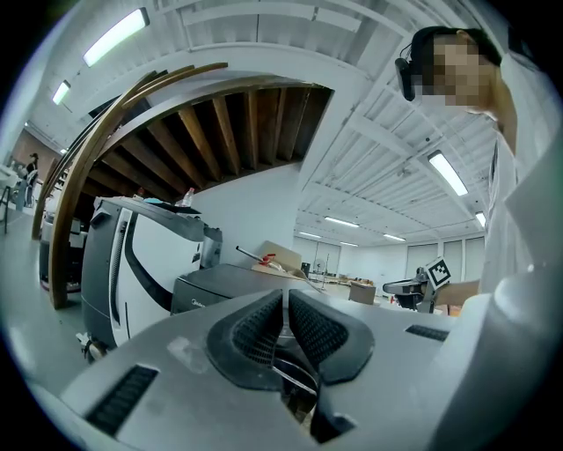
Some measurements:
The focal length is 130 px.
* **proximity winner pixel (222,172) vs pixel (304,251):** pixel (222,172)
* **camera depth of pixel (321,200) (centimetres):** 332
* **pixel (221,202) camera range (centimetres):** 174
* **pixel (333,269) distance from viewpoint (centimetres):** 519
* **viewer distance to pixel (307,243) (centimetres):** 545
